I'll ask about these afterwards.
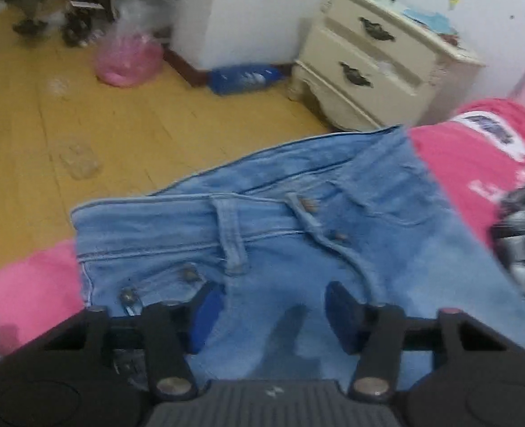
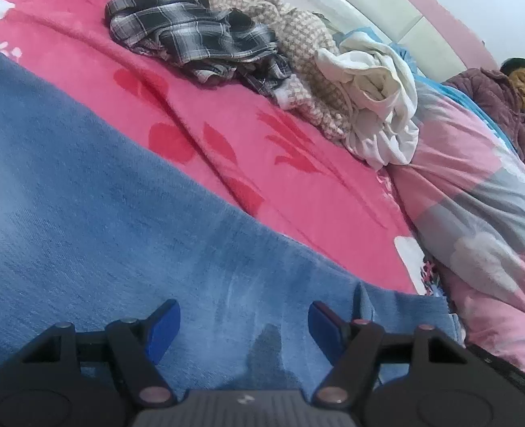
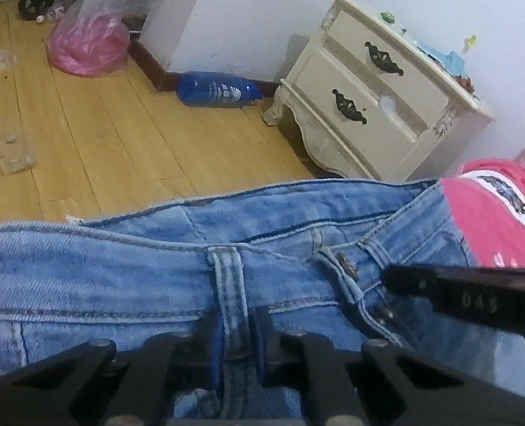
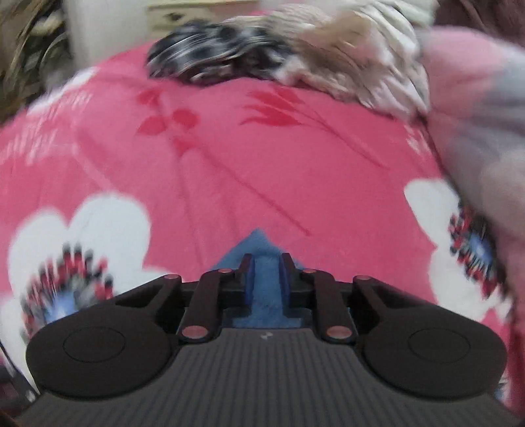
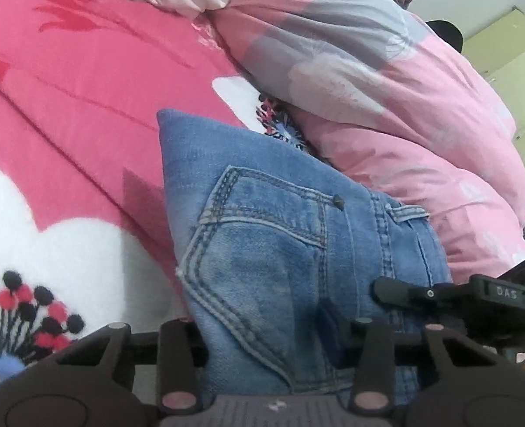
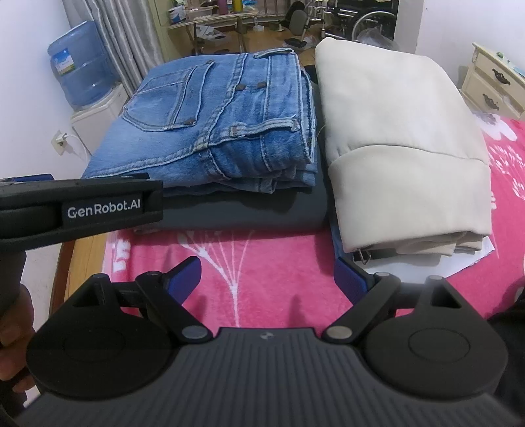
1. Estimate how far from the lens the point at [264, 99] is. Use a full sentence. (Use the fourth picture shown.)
The distance between the lens and the point at [264, 99] is 13.2 inches.
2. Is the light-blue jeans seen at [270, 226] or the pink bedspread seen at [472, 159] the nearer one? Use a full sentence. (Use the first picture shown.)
Of the light-blue jeans seen at [270, 226] and the pink bedspread seen at [472, 159], the camera is closer to the light-blue jeans.
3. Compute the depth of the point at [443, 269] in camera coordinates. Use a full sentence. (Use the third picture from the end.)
The range from the camera to the point at [443, 269] is 7.5 inches.
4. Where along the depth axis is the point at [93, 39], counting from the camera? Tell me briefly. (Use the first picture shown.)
The depth of the point at [93, 39] is 55.0 inches.
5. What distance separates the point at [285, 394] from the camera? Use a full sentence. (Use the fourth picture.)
Relative to the camera, the point at [285, 394] sits at a depth of 1.5 inches.
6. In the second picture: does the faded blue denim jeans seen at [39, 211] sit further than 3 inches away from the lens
yes
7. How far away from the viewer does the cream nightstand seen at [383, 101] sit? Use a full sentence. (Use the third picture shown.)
Measured from the camera, the cream nightstand seen at [383, 101] is 41.8 inches away.
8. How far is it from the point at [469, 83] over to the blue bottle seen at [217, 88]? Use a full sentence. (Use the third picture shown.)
The point at [469, 83] and the blue bottle seen at [217, 88] are 33.5 inches apart.
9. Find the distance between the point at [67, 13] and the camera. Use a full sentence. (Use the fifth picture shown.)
The camera sees the point at [67, 13] at a depth of 9.6 inches.
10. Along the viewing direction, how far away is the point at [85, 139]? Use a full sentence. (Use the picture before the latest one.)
Seen from the camera, the point at [85, 139] lies at a depth of 7.6 inches.
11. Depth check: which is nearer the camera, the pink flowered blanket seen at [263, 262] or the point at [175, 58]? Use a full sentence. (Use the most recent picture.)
Weighing the pink flowered blanket seen at [263, 262] against the point at [175, 58] for camera distance, the nearer is the pink flowered blanket seen at [263, 262].
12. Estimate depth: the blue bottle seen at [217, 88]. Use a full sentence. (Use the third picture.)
In camera coordinates, the blue bottle seen at [217, 88] has a depth of 51.0 inches.
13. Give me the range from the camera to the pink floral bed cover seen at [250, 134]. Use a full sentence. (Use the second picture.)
The pink floral bed cover seen at [250, 134] lies at roughly 13.0 inches from the camera.
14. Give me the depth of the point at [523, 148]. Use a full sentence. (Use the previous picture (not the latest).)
The point at [523, 148] has a depth from the camera of 48.7 inches.
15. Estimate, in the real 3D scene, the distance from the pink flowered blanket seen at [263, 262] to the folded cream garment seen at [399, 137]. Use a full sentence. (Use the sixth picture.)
The vector from the pink flowered blanket seen at [263, 262] to the folded cream garment seen at [399, 137] has a length of 7.4 inches.
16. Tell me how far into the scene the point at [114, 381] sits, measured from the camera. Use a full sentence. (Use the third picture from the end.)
The point at [114, 381] has a depth from the camera of 1.4 inches.
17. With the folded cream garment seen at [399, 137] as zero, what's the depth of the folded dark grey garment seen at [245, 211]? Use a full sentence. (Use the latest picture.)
The distance from the camera to the folded dark grey garment seen at [245, 211] exceeds that to the folded cream garment seen at [399, 137] by 2.0 inches.
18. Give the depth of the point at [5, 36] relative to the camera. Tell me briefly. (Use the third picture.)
The point at [5, 36] is at a depth of 43.2 inches.
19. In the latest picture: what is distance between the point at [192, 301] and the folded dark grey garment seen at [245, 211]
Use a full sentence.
The Euclidean distance from the point at [192, 301] to the folded dark grey garment seen at [245, 211] measures 4.4 inches.
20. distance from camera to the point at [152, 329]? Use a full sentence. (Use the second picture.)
Along the camera's viewing axis, the point at [152, 329] is 3.9 inches out.
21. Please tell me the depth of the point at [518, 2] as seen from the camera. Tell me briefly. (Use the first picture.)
The depth of the point at [518, 2] is 32.7 inches.
